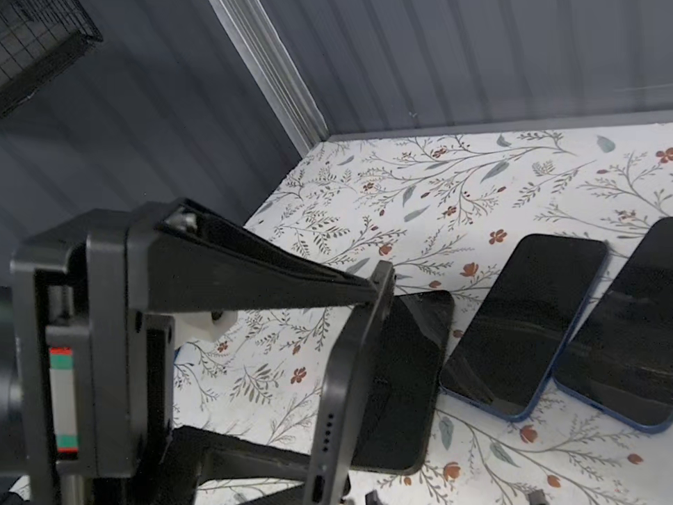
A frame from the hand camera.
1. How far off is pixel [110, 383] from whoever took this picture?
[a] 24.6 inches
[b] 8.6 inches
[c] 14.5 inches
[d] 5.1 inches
d
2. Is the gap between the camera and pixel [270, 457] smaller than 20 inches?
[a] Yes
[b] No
a
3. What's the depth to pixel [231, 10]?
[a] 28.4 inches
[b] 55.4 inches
a
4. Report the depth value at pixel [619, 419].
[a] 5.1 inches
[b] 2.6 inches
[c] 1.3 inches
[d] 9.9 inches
d
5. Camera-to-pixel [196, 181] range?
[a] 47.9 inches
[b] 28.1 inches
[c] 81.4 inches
b
